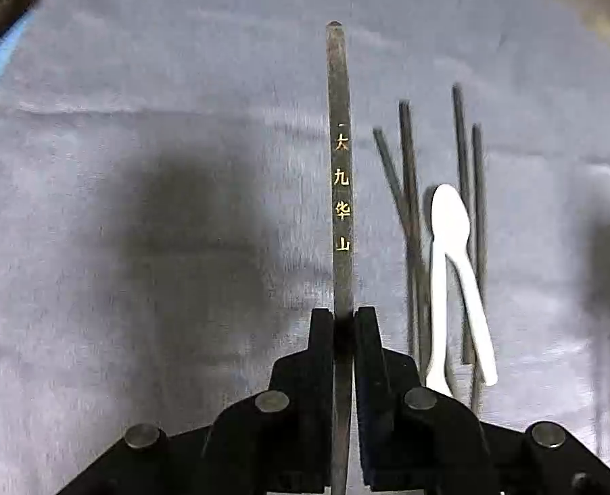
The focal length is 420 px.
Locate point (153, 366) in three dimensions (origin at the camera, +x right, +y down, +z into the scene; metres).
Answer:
(-0.078, 0.062, 0.199)

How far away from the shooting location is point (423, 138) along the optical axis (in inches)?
10.88

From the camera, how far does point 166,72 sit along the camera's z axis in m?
0.26

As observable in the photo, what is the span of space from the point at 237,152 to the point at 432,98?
0.16 meters

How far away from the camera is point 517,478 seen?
0.07 meters

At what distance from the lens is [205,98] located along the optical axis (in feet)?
0.84

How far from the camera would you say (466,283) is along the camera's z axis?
244 mm

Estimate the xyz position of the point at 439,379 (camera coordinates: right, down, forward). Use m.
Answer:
(0.076, 0.077, 0.221)

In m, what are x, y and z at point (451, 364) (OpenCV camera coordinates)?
(0.084, 0.070, 0.225)

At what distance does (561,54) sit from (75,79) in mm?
478

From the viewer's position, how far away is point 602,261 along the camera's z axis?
0.27m

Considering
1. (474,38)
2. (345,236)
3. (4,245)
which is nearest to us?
(345,236)

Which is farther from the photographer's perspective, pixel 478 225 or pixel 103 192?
pixel 478 225

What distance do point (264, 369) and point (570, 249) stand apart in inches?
9.38

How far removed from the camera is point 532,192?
0.920 feet

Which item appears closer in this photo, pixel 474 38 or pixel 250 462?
pixel 250 462

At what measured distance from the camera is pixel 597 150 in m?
0.32

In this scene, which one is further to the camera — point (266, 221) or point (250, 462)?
point (266, 221)

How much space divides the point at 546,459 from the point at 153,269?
0.20 metres

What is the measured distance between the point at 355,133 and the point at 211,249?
12.3 cm

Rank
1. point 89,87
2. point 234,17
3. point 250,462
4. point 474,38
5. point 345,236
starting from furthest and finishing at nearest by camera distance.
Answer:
point 474,38, point 234,17, point 89,87, point 345,236, point 250,462

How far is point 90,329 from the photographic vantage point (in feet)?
0.65

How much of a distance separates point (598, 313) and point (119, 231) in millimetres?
334
